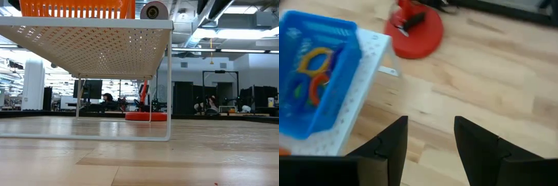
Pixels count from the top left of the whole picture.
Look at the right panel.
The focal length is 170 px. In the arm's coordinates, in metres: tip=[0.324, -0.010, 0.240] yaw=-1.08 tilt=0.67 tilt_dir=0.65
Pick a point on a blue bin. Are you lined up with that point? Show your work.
Blue bin: pixel (301, 77)
Going straight down, the gripper lands at: (435, 138)
Error right in the image ≈ -0.199 m
Error up in the image ≈ 0.082 m
Image right, in the arm's axes = (cos(yaw), sin(yaw)) = (cos(-1.08), sin(-1.08)) = (0.471, -0.882)
Image up, in the arm's axes = (-sin(yaw), cos(yaw)) = (0.882, 0.471)
Move = error right · image right + error up · image up = -0.199 · (0.471, -0.882) + 0.082 · (0.882, 0.471) = (-0.021, 0.214) m
New position = tip + move = (0.324, -0.010) + (-0.021, 0.214) = (0.303, 0.204) m
Length of the move = √((-0.021)² + 0.214²) = 0.215 m
Lined up (within 0.02 m)? 0.215 ≥ 0.02, so no
